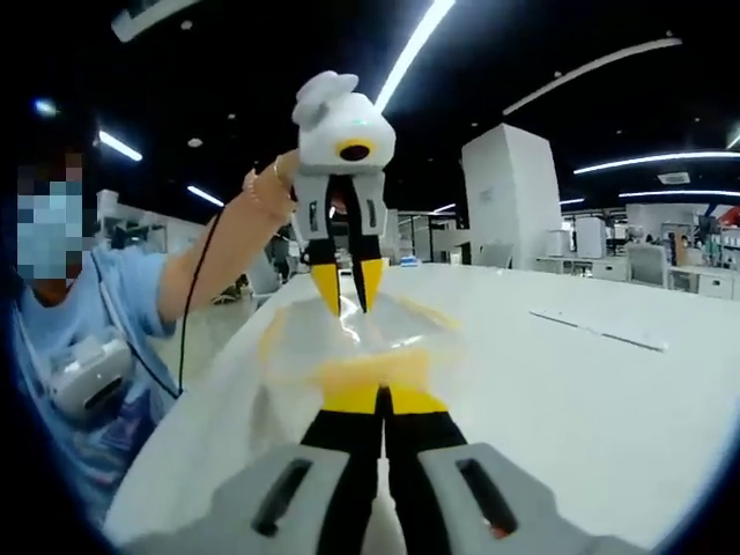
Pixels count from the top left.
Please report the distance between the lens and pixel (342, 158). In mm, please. 164 mm or so.
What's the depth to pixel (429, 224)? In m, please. 5.186 m from the camera.
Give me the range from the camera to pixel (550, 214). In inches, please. Depth: 108.0 in.
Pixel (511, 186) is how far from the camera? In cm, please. About 260.3 cm.
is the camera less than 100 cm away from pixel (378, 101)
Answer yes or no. no
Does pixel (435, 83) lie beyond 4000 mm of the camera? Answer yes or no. no
